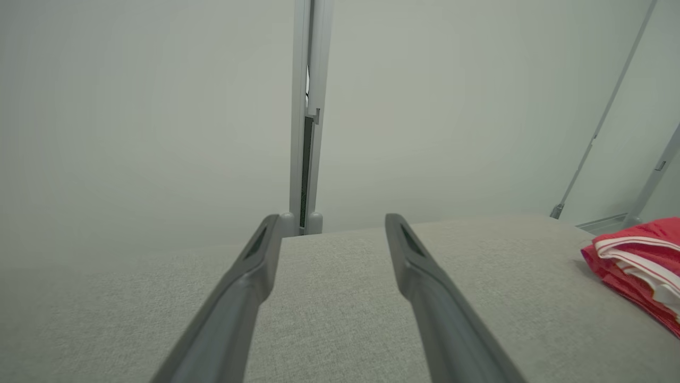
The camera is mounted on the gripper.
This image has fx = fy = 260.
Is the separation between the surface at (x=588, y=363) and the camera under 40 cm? Yes.
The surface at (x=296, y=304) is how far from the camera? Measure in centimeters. 24.4 cm.
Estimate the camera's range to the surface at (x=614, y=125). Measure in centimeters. 89.8 cm.
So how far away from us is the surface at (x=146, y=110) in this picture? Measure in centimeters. 47.9 cm.
